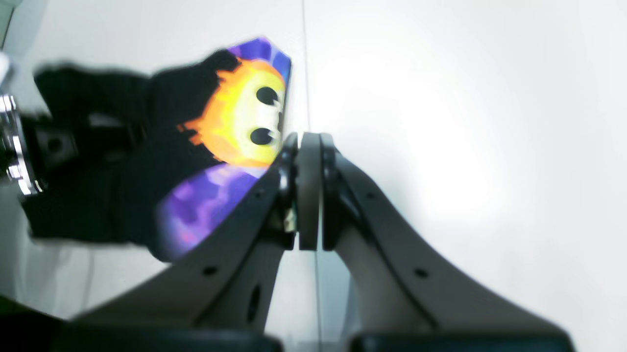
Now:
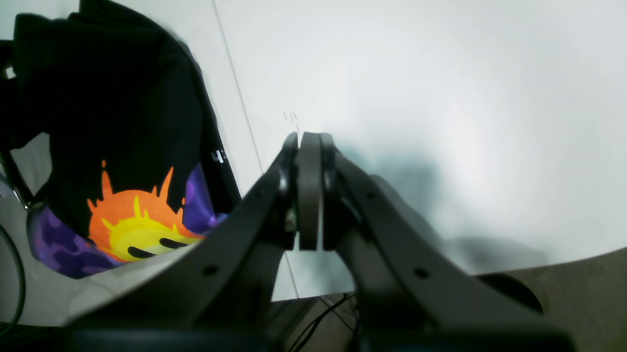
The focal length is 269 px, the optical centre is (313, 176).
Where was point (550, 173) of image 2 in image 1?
[569, 321]
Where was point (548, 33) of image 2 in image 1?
[590, 207]
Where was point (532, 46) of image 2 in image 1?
[575, 212]
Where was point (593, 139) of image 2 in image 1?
[610, 304]
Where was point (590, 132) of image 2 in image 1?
[608, 297]
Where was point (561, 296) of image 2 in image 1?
out of view
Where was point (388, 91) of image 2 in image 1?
[445, 209]
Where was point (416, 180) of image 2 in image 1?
hidden
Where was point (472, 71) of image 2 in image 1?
[521, 216]
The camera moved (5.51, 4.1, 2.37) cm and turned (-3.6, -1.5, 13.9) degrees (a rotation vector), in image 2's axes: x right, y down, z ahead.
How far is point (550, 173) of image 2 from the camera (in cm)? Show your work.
Same point in image 1: (569, 321)
Lens distortion: small
Without the rotation = (569, 321) rotated by (3.6, 1.5, -13.9) degrees = (602, 238)
Disparity in y = 238 − 173 = 65 px
Pixels from centre = 238 − 176 = 62 px
Depth = (focal length × move down − pixels from centre × move ahead) / disparity = (269 × 4.1 − 62 × 2.37) / 65 = (1102.9 − 146.94) / 65 = 955.96 / 65 = 14.7 cm
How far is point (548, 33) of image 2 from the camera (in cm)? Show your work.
Same point in image 1: (590, 207)
Lens distortion: small
Without the rotation = (590, 207) rotated by (3.6, 1.5, -13.9) degrees = (603, 121)
Disparity in y = 121 − 33 = 88 px
Pixels from centre = 121 − 176 = -55 px
Depth = (focal length × move down − pixels from centre × move ahead) / disparity = (269 × 4.1 − (-55) × 2.37) / 88 = (1102.9 − (-130.35)) / 88 = 1233.25 / 88 = 14.0 cm
